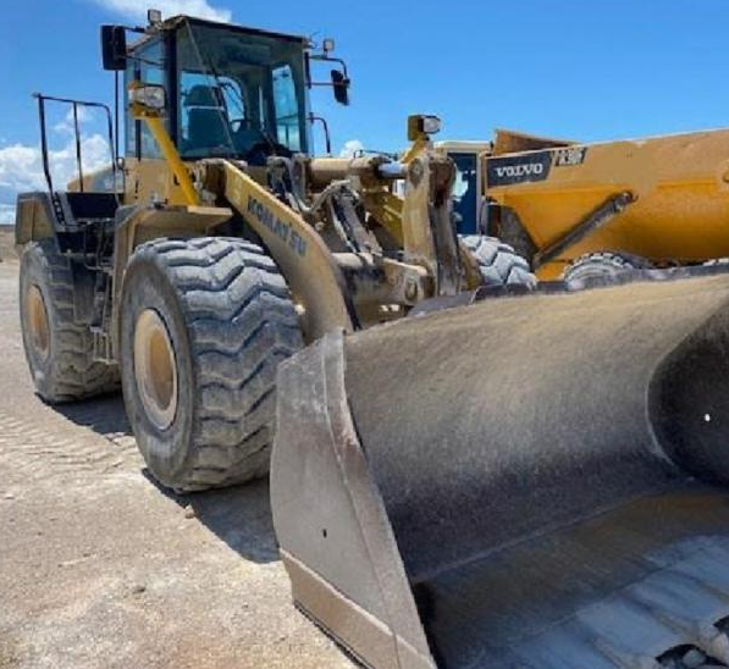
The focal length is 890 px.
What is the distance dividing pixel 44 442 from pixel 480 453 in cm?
334

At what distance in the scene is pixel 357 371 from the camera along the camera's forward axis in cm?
263

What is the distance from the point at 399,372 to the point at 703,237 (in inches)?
199

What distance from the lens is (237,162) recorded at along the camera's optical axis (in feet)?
16.0

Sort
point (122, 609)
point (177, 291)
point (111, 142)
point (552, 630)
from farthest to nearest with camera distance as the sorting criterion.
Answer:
point (111, 142)
point (177, 291)
point (122, 609)
point (552, 630)

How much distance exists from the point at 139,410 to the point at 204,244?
37.5 inches

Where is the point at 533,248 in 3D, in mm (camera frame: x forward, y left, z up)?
(8336, -1580, 807)

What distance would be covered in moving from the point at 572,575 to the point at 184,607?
1327 mm

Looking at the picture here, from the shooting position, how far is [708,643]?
2489 mm

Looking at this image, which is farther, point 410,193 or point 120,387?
point 120,387

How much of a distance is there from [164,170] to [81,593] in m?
2.81

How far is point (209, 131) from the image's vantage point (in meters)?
5.27

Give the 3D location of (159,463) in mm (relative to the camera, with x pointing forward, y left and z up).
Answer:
(4147, 959, -602)

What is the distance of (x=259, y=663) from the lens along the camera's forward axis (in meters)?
2.69

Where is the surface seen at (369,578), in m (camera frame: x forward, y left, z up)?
(2.34, -0.01, -0.64)

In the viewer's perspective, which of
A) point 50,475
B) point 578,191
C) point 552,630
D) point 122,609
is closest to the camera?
point 552,630

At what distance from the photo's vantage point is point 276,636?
9.34 feet

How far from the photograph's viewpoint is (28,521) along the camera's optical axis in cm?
403

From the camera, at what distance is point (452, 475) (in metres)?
3.13

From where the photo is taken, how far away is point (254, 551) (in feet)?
11.8

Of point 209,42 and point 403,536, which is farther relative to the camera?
point 209,42

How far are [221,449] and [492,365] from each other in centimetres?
132

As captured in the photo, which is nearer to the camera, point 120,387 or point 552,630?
point 552,630
